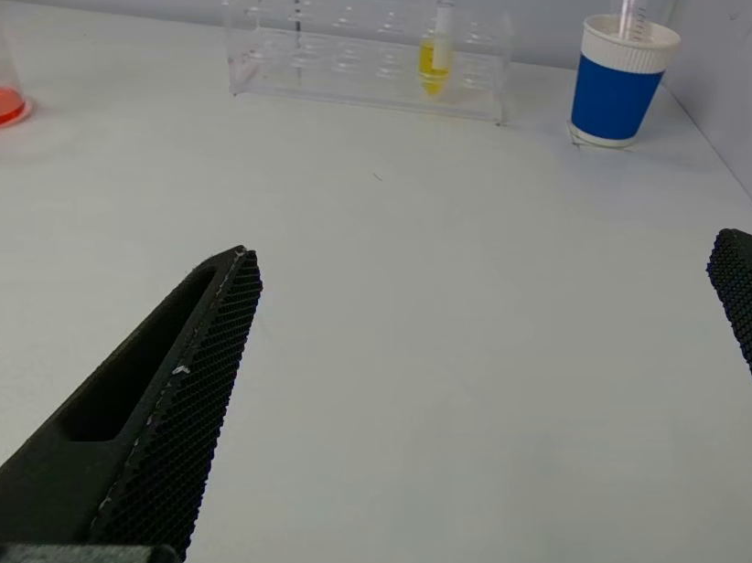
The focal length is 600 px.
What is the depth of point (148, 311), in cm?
29.6
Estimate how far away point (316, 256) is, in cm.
34.9
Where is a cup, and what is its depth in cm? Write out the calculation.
Pixel: (622, 63)
Opposite edges: (614, 146), (630, 40)
Size in pixels = sqrt((630 - 614)**2 + (146 - 40)**2) = 107 px
True size ~ 8.9 cm
Distance = focal length * true size / size in pixels = 600 * 8.9 / 107 = 49.9 cm
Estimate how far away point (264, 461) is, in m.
0.241
